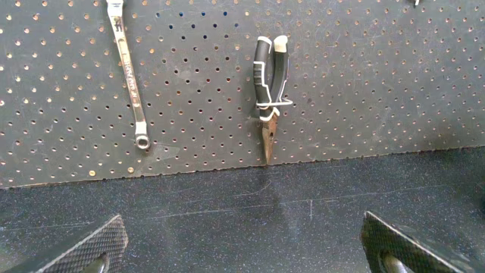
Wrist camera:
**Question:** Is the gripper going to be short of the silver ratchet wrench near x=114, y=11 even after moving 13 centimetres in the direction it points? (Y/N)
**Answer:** Y

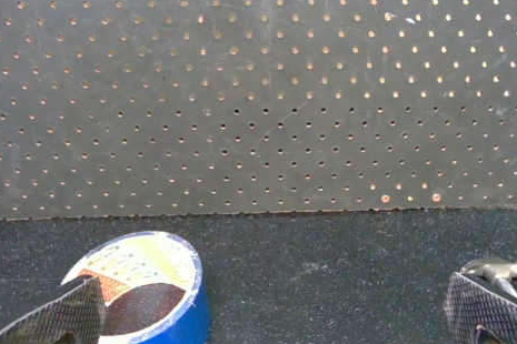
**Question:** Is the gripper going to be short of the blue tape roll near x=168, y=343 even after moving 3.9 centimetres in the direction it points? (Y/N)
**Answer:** Y

